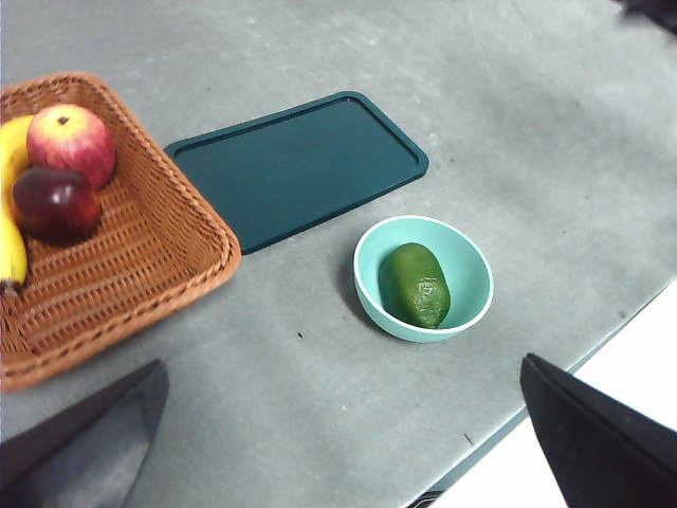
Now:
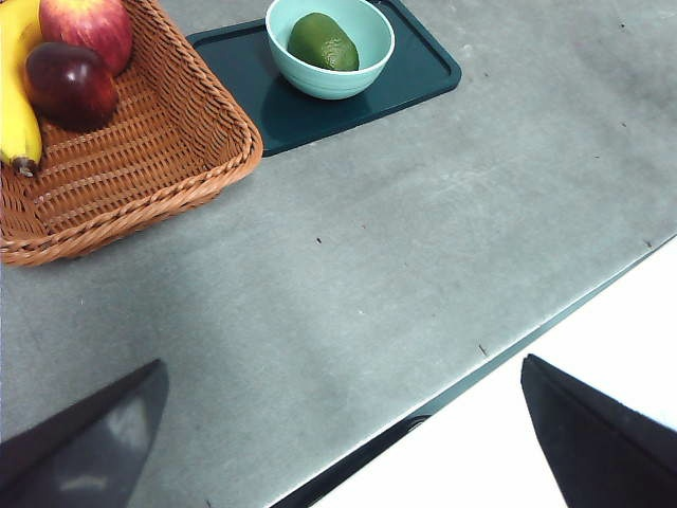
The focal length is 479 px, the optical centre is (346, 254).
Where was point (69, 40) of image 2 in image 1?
[54, 164]
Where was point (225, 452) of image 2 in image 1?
out of view
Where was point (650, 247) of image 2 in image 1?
[623, 317]
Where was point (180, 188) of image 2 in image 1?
[161, 300]
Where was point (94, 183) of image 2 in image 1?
[78, 296]
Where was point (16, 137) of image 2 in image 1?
[2, 260]
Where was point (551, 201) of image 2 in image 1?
[524, 279]
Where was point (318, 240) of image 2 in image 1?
[300, 335]
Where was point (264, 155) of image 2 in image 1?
[245, 254]
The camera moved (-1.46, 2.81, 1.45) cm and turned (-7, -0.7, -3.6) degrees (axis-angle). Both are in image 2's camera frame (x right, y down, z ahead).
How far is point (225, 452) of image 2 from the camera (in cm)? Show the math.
Same point in image 1: out of view, so can't triangulate
Depth ≈ 31.2 cm
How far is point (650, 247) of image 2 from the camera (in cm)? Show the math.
Same point in image 1: (623, 317)
Lens distortion: small
With the camera's turn undone = (623, 317) rotated by (7, 0.7, 3.6) degrees = (625, 276)
Shift in y = 276 − 247 = 29 px
Pixels from centre = 276 − 254 = 22 px
Depth = (focal length × move down − pixels from centre × move ahead) ÷ shift = (479 × 2.81 − 22 × 1.45) ÷ 29 = (1345.99 − 31.9) ÷ 29 = 1314.09 ÷ 29 = 45.3 cm
